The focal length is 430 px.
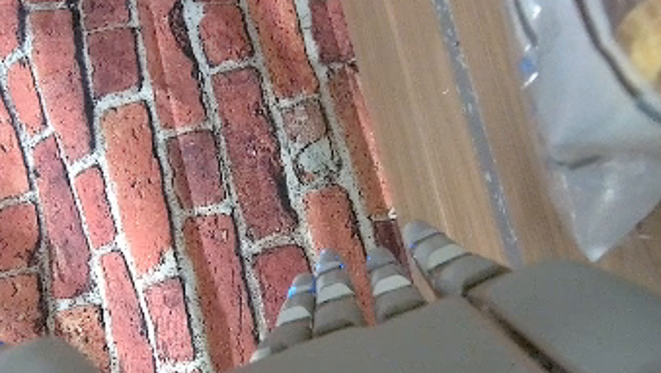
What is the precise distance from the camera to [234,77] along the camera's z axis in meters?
0.517

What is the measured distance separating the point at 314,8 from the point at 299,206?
0.794 feet

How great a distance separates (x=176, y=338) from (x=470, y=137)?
1.105 feet

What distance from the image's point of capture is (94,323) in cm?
46.8

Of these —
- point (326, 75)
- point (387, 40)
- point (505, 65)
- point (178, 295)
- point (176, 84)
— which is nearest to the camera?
point (505, 65)

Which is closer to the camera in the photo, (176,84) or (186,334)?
(186,334)

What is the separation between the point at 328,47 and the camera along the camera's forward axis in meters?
0.562

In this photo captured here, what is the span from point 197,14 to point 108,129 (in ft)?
0.576

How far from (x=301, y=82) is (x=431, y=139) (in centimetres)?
24.1

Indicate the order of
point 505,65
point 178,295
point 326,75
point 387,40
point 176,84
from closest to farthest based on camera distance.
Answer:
1. point 505,65
2. point 387,40
3. point 178,295
4. point 176,84
5. point 326,75

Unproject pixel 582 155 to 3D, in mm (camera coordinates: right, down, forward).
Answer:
(54, -6, 107)

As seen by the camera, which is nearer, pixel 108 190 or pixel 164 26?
pixel 108 190

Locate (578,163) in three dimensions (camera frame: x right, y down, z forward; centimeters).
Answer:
(5.6, -0.4, 11.3)

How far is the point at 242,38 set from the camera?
538mm

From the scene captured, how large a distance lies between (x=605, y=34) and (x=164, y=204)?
1.440ft

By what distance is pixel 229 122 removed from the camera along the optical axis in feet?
1.633

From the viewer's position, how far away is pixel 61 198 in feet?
1.627

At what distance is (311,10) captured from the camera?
0.571 metres

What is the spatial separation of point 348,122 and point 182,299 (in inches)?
10.72

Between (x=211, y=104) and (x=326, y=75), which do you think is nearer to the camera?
(x=211, y=104)

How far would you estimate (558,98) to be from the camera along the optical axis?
0.332ft

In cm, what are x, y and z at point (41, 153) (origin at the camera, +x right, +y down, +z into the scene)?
(-36.4, -3.9, 49.9)

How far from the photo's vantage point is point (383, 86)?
0.442 metres
